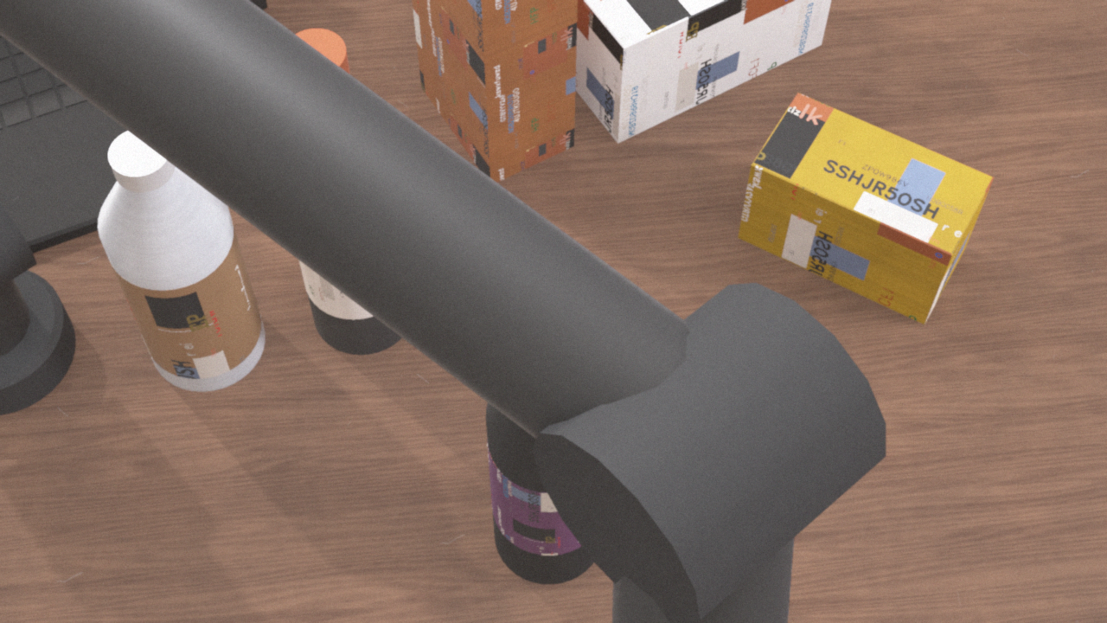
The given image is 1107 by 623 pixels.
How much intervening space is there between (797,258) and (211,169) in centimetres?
57.0

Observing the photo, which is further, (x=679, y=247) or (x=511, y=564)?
(x=679, y=247)

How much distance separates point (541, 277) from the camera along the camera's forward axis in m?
0.402

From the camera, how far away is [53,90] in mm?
997

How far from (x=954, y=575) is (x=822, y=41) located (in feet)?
1.246

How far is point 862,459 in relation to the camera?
408 millimetres

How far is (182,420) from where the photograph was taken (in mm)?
884

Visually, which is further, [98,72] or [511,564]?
[511,564]

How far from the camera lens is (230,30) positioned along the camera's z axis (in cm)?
41.5

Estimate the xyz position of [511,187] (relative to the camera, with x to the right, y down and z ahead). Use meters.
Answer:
(-0.026, -0.078, 0.972)

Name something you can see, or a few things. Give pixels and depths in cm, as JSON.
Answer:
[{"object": "box", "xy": [861, 207], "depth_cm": 87.2}]

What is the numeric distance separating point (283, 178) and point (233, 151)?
1.6 centimetres

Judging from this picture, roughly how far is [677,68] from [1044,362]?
0.283 m

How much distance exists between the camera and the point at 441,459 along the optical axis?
87.2 centimetres

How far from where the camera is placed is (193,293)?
81.1cm

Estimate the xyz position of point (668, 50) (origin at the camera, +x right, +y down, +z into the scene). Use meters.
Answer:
(0.070, -0.159, 0.940)

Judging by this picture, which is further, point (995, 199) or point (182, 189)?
point (995, 199)

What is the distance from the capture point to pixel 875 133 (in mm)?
900
